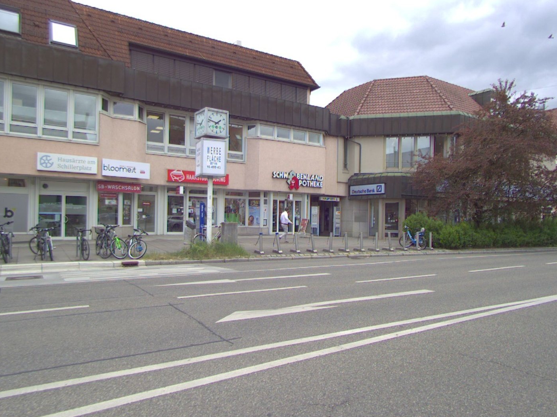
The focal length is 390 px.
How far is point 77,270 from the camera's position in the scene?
1037 centimetres

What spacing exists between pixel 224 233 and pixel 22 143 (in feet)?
32.2

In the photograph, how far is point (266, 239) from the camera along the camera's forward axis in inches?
777

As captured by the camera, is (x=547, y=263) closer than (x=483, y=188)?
Yes

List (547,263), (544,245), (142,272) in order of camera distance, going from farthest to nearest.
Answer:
1. (544,245)
2. (547,263)
3. (142,272)

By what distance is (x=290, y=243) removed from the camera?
716 inches

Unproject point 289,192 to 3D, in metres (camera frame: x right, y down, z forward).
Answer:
(0.66, -0.97, 25.25)

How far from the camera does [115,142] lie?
18940 mm

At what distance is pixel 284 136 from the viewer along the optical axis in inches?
986

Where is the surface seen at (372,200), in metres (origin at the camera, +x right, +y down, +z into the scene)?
(6.64, -0.54, 28.43)

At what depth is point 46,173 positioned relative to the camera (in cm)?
1673

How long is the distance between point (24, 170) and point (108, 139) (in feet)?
13.1

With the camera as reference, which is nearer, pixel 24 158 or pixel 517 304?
pixel 517 304

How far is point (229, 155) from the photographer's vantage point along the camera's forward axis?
23.6m

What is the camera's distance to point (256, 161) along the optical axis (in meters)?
23.7

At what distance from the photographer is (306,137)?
26.1 metres

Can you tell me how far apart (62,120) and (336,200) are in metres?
18.9

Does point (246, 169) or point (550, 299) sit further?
point (246, 169)

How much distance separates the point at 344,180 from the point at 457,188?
9200 millimetres

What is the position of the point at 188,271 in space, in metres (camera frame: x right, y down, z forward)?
(-2.38, 1.61, 10.18)

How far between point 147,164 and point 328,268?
12.3 meters

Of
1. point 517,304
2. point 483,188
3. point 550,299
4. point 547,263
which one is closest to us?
point 517,304

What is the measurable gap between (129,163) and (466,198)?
1706 cm
